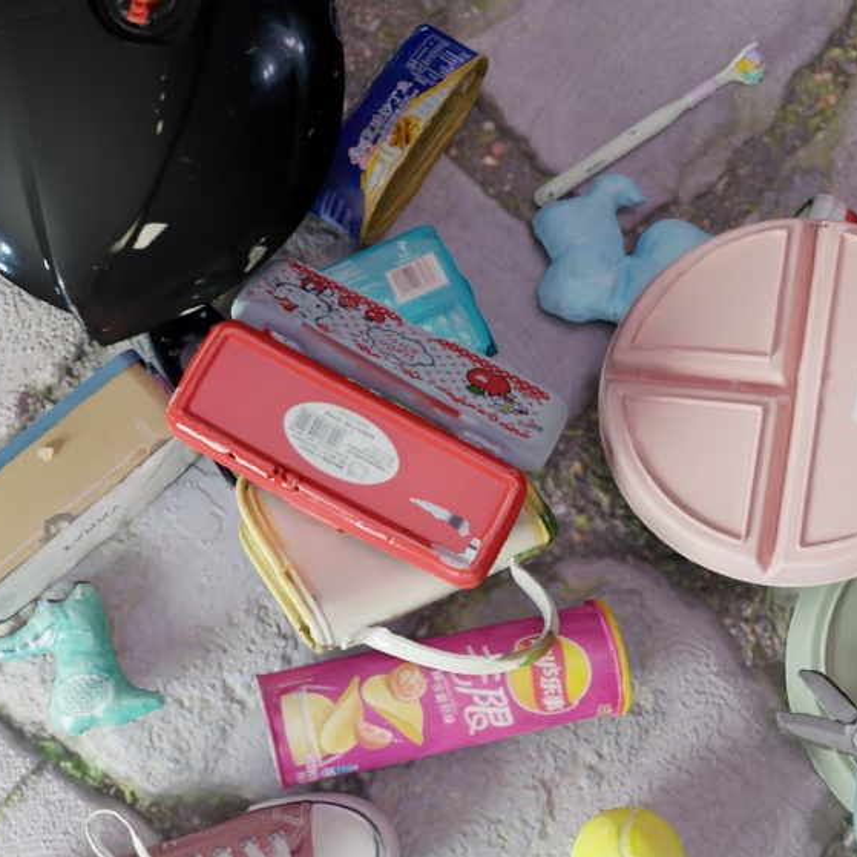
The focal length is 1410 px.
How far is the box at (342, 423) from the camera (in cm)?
79.5
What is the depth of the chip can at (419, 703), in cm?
82.3
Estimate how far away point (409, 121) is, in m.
0.86
